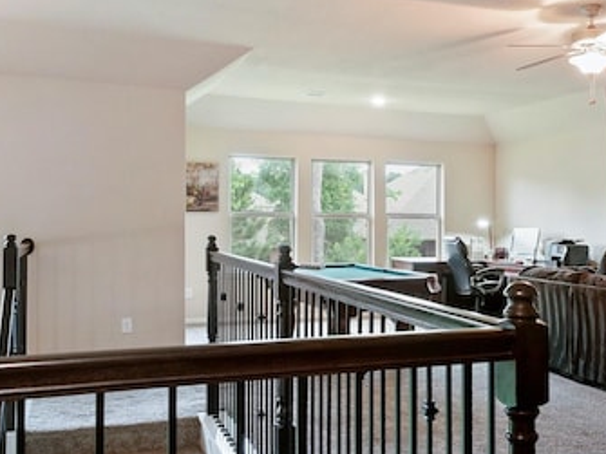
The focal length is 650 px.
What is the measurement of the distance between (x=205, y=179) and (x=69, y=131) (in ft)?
9.11

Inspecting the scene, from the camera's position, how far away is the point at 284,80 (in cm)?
678

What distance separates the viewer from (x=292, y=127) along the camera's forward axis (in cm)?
838

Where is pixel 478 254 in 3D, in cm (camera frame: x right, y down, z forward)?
(245, 38, 886)

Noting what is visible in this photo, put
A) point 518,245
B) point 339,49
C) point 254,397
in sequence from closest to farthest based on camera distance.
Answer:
point 254,397
point 339,49
point 518,245

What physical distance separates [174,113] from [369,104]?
3.05m

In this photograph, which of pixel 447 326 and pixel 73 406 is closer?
pixel 447 326

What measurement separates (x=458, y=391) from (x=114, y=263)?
2.87 meters

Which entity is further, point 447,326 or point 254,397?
point 254,397

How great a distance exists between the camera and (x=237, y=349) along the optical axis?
104cm

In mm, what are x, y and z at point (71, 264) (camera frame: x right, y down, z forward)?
(-1737, 290, 5387)

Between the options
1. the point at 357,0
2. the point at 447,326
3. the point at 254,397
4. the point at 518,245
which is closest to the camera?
the point at 447,326

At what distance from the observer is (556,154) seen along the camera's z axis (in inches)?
315

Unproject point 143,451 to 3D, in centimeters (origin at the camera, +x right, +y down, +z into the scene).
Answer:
(-92, 133, 410)

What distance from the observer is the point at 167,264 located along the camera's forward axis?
5599 millimetres

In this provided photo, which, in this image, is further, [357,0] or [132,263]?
[132,263]

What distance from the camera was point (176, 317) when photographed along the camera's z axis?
18.5ft

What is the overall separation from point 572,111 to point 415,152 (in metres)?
2.29

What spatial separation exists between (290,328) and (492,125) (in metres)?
6.98

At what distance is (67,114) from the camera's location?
5.41m

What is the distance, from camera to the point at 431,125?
8751 mm

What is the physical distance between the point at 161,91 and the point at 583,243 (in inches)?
199

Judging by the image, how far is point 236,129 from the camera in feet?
27.0
